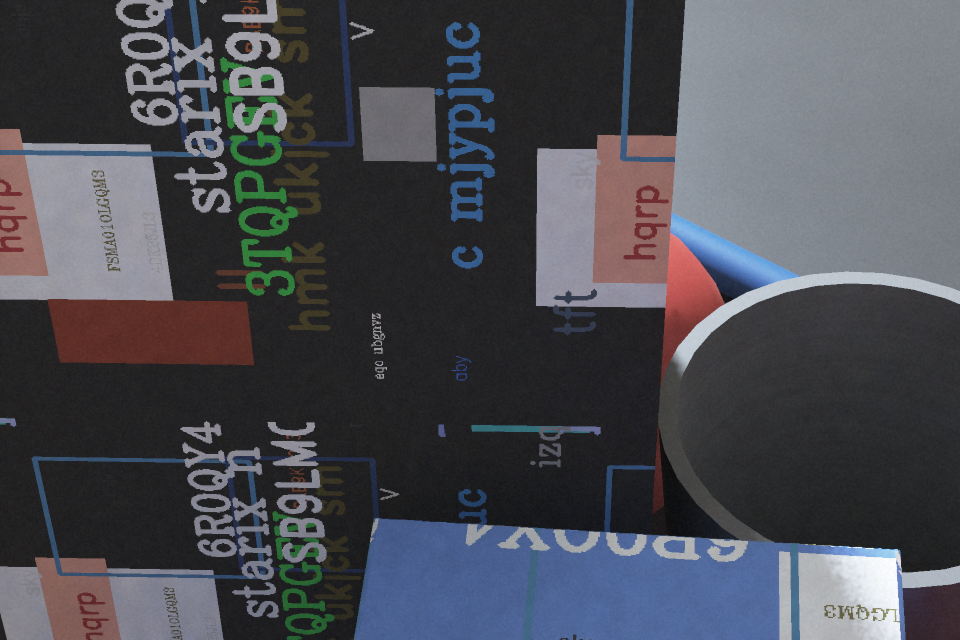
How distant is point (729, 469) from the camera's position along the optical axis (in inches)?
15.63

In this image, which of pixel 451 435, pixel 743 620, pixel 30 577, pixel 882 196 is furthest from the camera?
pixel 882 196

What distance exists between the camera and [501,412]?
0.319 m

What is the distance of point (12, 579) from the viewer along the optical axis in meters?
0.349

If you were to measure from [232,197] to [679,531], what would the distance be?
0.106m

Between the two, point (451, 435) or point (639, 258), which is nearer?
point (639, 258)

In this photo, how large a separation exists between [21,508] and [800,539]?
0.154 m

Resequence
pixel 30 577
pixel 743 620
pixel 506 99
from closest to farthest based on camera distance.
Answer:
pixel 506 99 < pixel 743 620 < pixel 30 577

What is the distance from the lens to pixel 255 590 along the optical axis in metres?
0.349

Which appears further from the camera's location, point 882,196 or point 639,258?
point 882,196

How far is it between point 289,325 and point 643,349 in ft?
0.163

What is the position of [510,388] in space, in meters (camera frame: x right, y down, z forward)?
(0.004, 0.010, 0.316)

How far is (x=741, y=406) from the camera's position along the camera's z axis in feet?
1.279

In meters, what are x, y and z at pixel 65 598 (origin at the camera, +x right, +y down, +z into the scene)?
(-0.066, 0.045, 0.352)

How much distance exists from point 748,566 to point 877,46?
1.092 ft

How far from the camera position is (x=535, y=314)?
1.003 feet

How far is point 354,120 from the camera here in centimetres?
28.3

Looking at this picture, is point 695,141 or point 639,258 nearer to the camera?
point 639,258

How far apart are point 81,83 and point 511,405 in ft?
0.261

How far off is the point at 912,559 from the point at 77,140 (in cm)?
19.7

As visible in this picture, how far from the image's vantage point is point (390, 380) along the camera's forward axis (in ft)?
1.035

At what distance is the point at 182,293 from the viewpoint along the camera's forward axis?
30.5cm

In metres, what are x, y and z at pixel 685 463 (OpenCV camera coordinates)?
(0.033, 0.023, 0.351)
